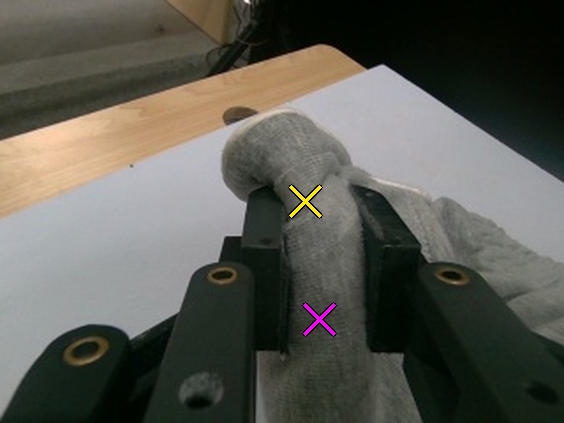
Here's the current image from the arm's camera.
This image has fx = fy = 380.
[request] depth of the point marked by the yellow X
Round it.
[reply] 9 centimetres
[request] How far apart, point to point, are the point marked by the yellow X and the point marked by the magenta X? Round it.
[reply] 3 centimetres
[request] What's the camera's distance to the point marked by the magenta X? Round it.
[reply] 8 centimetres
